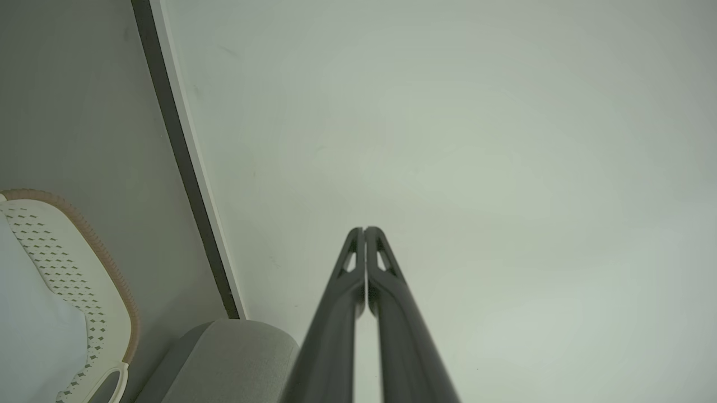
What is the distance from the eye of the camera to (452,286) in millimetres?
847

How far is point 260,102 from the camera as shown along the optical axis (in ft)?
1.988

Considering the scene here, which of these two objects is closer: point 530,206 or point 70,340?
point 70,340

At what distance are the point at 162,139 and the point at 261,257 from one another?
400 mm

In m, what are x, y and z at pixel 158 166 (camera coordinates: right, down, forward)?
(-0.471, -0.113, 0.625)

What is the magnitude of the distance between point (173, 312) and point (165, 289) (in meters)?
0.073

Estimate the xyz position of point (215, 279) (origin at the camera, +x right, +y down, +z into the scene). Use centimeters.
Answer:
(-45.7, 20.7, 85.8)

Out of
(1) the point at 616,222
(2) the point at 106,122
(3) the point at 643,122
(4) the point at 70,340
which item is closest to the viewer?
(4) the point at 70,340

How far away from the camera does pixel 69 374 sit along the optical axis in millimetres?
373

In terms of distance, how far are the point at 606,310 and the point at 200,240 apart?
1311 millimetres

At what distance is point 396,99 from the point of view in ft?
1.955

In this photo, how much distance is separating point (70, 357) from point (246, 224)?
1.463 feet

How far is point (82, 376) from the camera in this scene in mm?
376

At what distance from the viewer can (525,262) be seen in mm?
786

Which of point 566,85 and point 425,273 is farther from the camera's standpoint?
point 425,273

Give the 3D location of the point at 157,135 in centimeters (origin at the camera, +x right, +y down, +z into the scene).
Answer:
(-46.9, -18.4, 61.8)

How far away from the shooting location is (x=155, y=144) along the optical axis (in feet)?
2.012

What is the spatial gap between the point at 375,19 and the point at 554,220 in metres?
0.662

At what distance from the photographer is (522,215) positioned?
28.12 inches

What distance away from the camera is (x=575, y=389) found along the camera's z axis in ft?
3.626

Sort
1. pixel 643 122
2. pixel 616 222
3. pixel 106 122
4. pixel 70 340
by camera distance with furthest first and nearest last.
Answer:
pixel 616 222, pixel 643 122, pixel 106 122, pixel 70 340

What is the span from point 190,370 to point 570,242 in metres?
1.014

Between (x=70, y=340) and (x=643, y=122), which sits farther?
(x=643, y=122)
